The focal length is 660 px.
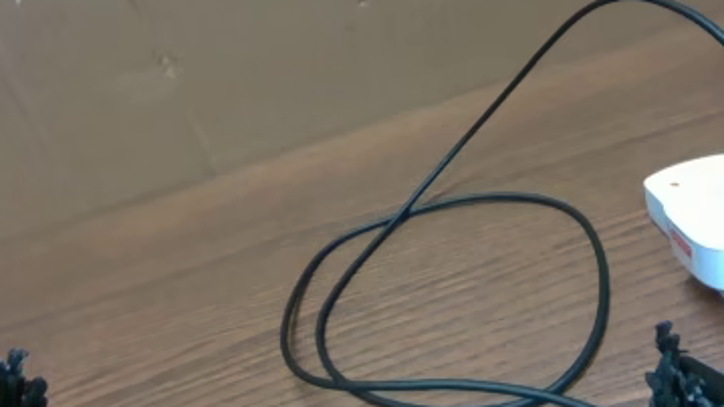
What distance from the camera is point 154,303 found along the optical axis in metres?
0.488

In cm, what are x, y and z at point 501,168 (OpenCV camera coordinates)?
(10.2, -2.7, 48.7)

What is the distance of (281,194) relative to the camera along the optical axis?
570 mm

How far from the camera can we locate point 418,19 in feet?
1.927

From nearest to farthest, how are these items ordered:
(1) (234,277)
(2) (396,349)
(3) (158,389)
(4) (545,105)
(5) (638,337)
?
(5) (638,337) < (2) (396,349) < (3) (158,389) < (1) (234,277) < (4) (545,105)

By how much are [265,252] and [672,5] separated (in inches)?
12.55

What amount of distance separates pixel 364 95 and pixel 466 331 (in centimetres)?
31.6

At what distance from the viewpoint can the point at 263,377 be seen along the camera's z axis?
38.3 cm

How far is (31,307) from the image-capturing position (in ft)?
1.793

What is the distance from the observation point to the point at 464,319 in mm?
369

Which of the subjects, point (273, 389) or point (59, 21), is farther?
point (59, 21)

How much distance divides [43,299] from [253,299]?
221 millimetres

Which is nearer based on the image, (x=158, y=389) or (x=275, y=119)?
(x=158, y=389)

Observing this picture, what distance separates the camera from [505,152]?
1.657ft

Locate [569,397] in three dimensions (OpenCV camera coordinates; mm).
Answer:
(86, 80, 283)

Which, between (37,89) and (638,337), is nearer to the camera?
(638,337)

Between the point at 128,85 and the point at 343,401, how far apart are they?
400 millimetres

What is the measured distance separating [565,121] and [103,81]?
1.374ft

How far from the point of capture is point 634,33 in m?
0.594

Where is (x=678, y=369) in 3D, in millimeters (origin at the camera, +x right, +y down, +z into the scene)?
(43, 22, 92)

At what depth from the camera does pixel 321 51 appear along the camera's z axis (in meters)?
0.599

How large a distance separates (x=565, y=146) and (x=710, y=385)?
41.6 centimetres

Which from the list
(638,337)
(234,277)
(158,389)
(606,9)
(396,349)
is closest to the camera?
(638,337)
